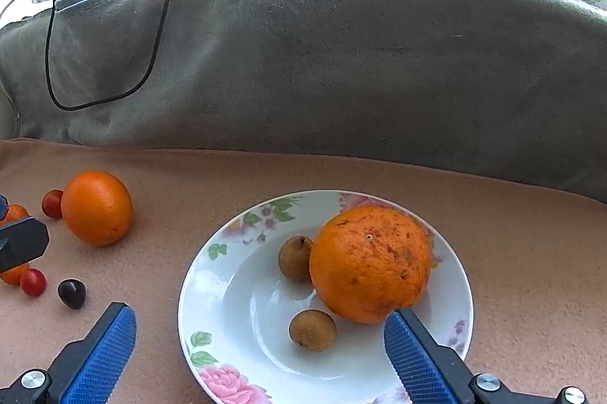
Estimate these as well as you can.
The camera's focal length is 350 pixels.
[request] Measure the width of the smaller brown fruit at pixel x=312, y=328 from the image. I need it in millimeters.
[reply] 28 millimeters
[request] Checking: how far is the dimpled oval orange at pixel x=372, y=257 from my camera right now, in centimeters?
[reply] 17.6 centimeters
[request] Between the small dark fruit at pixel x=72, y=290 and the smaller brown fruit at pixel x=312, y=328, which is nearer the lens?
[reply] The smaller brown fruit
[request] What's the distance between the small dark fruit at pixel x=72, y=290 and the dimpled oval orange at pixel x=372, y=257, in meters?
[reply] 0.217 meters
